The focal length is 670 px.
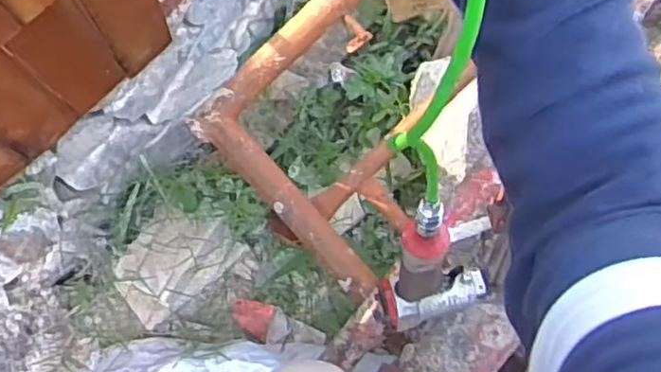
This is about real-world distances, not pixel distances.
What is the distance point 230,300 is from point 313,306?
0.472ft

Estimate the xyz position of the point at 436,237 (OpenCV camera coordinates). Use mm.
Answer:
(94, 45, 588)

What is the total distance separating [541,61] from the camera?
33.7 centimetres

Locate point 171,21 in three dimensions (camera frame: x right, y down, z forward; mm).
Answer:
(-208, -216, 881)

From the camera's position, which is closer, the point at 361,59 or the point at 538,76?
the point at 538,76

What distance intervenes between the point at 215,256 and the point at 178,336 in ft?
0.476

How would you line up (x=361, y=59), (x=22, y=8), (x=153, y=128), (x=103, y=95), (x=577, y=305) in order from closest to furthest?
(x=577, y=305), (x=22, y=8), (x=103, y=95), (x=153, y=128), (x=361, y=59)

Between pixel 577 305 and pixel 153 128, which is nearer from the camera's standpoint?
pixel 577 305

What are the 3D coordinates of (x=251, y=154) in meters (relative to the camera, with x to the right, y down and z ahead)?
(-0.103, -0.041, 0.869)

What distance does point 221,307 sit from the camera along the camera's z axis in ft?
3.651

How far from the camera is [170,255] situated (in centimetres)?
107.2

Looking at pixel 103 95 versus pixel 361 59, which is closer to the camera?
pixel 103 95

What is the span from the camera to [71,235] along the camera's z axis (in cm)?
108.9

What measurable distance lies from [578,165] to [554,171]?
0.013 m

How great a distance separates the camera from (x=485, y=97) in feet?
1.254

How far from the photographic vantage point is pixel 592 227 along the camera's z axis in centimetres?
34.5

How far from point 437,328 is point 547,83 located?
0.498m

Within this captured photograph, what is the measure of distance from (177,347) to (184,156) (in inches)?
12.67

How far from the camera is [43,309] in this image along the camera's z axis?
3.716ft

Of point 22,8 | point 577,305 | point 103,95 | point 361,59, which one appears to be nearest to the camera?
point 577,305

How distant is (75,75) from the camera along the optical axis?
761 mm

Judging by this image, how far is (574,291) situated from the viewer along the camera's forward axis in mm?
326

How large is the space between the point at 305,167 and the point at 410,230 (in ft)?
1.607
